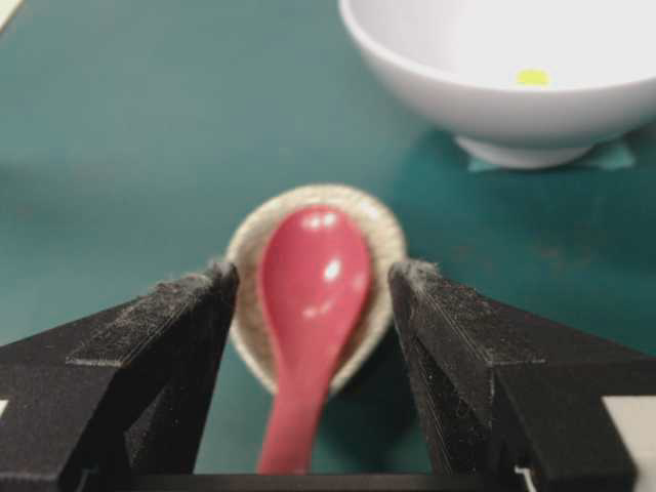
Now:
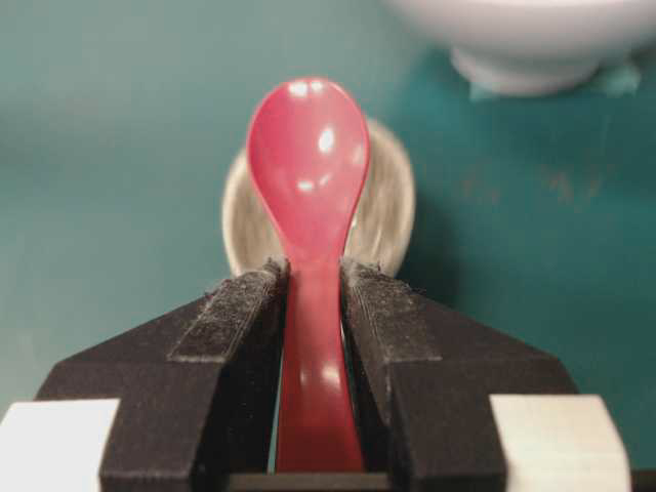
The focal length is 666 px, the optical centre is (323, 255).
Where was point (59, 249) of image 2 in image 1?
[74, 302]
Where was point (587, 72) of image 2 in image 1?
[583, 149]
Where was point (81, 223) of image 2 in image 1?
[96, 279]
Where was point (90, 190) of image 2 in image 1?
[107, 247]
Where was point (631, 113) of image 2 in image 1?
[626, 189]
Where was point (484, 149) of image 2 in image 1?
[481, 220]
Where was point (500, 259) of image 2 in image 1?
hidden
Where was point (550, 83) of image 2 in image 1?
[547, 159]
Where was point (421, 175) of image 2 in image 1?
[419, 243]
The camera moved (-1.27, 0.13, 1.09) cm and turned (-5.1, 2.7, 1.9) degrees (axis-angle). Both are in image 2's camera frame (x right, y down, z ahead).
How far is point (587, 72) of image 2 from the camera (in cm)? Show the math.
In image 1: (583, 149)
Lens distortion: small
With the camera's turn undone = (583, 149) rotated by (5.1, -2.7, -1.9) degrees = (547, 81)
Parallax in x = 547 - 587 = -40 px
Pixels from centre = 547 - 323 = 224 px
Depth = (focal length × move right - pixels from centre × move ahead) / parallax = (666 × (-1.27) - 224 × 1.09) / (-40) = (-845.82 - 244.16) / (-40) = -1089.98 / (-40) = 27.2 cm
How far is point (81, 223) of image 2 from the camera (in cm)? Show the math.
In image 1: (96, 279)
Lens distortion: small
With the camera's turn undone = (96, 279) rotated by (5.1, -2.7, -1.9) degrees = (60, 228)
Parallax in x = 60 - 81 = -21 px
Pixels from centre = 60 - 323 = -263 px
Depth = (focal length × move right - pixels from centre × move ahead) / parallax = (666 × (-1.27) - (-263) × 1.09) / (-21) = (-845.82 - (-286.67)) / (-21) = -559.15 / (-21) = 26.6 cm
